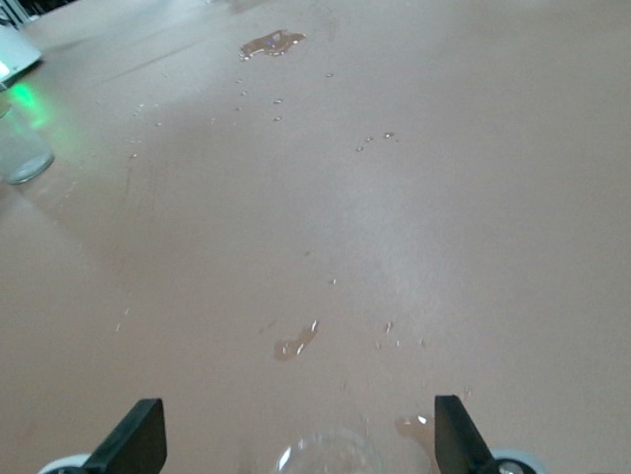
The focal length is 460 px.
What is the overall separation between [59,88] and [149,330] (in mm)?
761

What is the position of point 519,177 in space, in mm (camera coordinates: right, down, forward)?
(158, -46, 348)

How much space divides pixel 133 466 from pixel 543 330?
0.224 metres

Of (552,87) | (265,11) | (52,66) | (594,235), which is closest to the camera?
(594,235)

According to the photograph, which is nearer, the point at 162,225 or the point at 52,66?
the point at 162,225

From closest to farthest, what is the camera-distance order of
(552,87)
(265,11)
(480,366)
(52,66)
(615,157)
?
1. (480,366)
2. (615,157)
3. (552,87)
4. (265,11)
5. (52,66)

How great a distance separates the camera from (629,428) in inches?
8.30

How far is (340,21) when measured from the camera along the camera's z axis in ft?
2.255

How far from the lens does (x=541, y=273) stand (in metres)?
0.284

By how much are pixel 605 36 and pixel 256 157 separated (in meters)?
0.374

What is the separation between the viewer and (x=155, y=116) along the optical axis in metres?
0.659

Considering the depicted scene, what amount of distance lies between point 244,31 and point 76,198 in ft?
1.404

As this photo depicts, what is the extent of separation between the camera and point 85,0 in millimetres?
1563

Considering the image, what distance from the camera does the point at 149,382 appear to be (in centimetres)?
32.8

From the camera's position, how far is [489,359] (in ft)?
0.844

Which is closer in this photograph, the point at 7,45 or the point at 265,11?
the point at 265,11

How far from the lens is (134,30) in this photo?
1.056 metres

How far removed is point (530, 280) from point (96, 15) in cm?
144.4

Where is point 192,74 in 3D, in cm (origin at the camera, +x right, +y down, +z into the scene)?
(-19.5, -25.9, 73.2)

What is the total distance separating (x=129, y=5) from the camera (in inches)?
49.99

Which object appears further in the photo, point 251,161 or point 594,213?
point 251,161

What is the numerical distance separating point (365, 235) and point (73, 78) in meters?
0.839

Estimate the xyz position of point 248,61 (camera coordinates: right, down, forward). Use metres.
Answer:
(-0.102, -0.268, 0.698)
